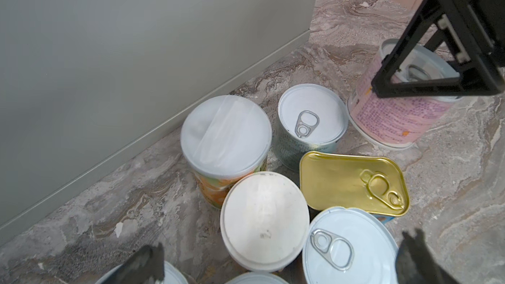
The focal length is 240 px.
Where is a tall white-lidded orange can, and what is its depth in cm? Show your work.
Location: (225, 133)
Edge pixels: (193, 171), (261, 108)
Apparent size = √((261 - 193)² + (171 - 108)²) = 93 px
Actual size ≈ 7.6 cm
Distance = focal length · actual size / apparent size = 240 · 7.6 / 93 = 19.6 cm
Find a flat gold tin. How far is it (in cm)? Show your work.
Location: (344, 182)
Edge pixels: (299, 179), (407, 188)
Apparent size = √((407 - 299)² + (188 - 179)²) = 108 px
Actual size ≈ 10.2 cm
Distance = focal length · actual size / apparent size = 240 · 10.2 / 108 = 22.7 cm
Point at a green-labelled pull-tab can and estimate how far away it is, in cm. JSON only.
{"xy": [310, 119], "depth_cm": 25.3}
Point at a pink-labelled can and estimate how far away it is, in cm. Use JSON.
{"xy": [400, 119], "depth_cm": 20.0}
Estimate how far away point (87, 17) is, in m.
0.170
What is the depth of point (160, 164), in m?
0.274
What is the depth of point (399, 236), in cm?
25.0
